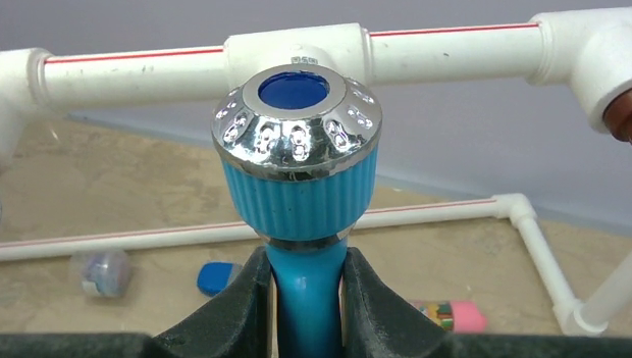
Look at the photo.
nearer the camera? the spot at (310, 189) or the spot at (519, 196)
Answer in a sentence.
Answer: Of the spot at (310, 189) and the spot at (519, 196), the camera is closer to the spot at (310, 189).
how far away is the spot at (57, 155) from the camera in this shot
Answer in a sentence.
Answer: In this image, the depth of the spot at (57, 155) is roughly 75.7 centimeters.
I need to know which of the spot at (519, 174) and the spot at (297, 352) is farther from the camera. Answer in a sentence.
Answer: Of the spot at (519, 174) and the spot at (297, 352), the one with the larger depth is the spot at (519, 174).
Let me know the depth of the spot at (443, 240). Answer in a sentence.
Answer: The range from the camera to the spot at (443, 240) is 59.6 centimeters.
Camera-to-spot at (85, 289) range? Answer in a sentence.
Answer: In this image, the depth of the spot at (85, 289) is roughly 52.5 centimeters.
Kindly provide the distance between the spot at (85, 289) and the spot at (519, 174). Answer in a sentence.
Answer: The distance from the spot at (85, 289) to the spot at (519, 174) is 58.8 centimeters.
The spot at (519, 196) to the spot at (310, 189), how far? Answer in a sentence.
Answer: The vector from the spot at (519, 196) to the spot at (310, 189) has a length of 58.3 centimeters.
